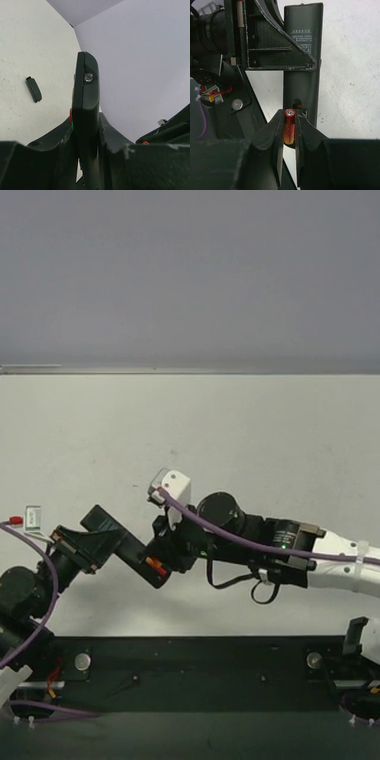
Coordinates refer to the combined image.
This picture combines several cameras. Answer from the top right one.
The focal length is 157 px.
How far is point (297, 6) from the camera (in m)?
0.18
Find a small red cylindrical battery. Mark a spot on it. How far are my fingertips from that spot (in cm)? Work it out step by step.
Where the fingertips would meet: pixel (289, 114), depth ≈ 14.9 cm
Small red cylindrical battery: pixel (289, 126), depth ≈ 13.8 cm
Forward = object depth − fingertip depth = 13.8 − 14.9 = -1.1 cm
Right of the fingertips ≈ 0.1 cm
Down from the fingertips ≈ 0.9 cm
Straight-line distance = √(forward² + right² + down²) = √((-1.1)² + 0.1² + 0.9²) = 1.4 cm
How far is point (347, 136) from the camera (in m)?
0.33
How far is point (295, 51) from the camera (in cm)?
17.8
